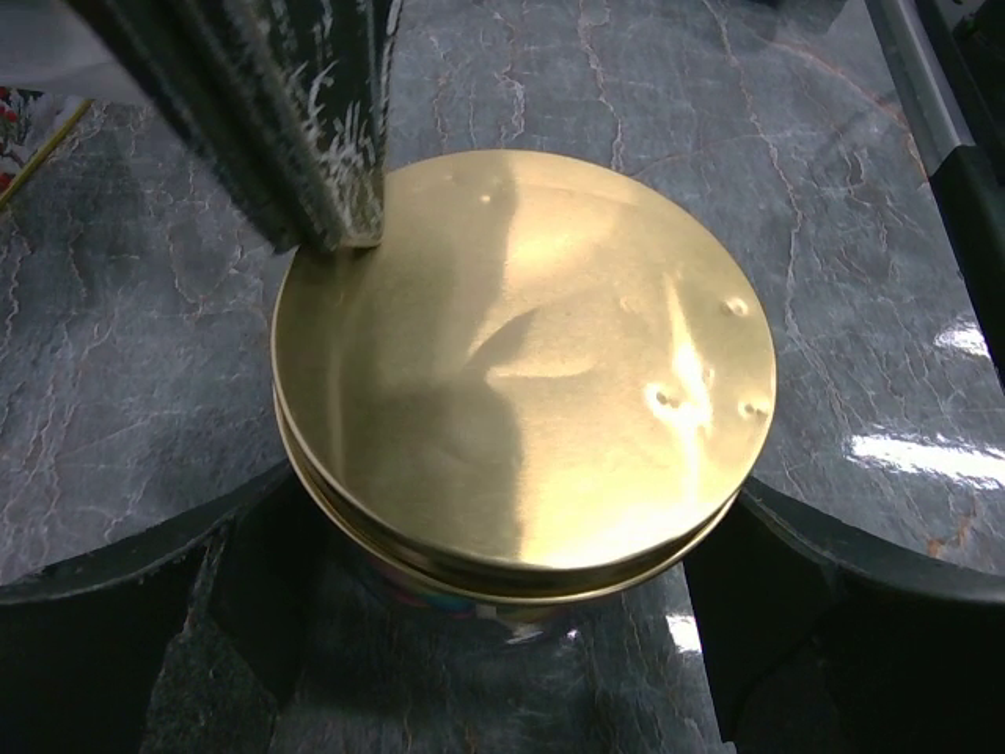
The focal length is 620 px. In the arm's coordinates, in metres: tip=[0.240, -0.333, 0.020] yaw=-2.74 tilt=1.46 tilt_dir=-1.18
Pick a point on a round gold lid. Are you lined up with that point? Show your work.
Round gold lid: at (531, 384)
Going straight down, the gripper lands at: (504, 456)
Gap right in the image ≈ -0.002 m
Gap up in the image ≈ -0.018 m, ignoring height (the point only appears above the landing spot because of the viewpoint)
Image right, in the arm's axes = (cos(yaw), sin(yaw)) = (cos(-2.74), sin(-2.74)) = (-0.920, -0.391)
Image up, in the arm's axes = (-sin(yaw), cos(yaw)) = (0.391, -0.920)
Move = gap right · image right + gap up · image up = -0.002 · (-0.920, -0.391) + (-0.018) · (0.391, -0.920) = (-0.005, 0.017) m
New position = tip + move = (0.240, -0.333) + (-0.005, 0.017) = (0.235, -0.316) m
Length of the move = √((-0.005)² + 0.017²) = 0.018 m
Lined up (within 0.02 m)? 0.018 < 0.02, so yes
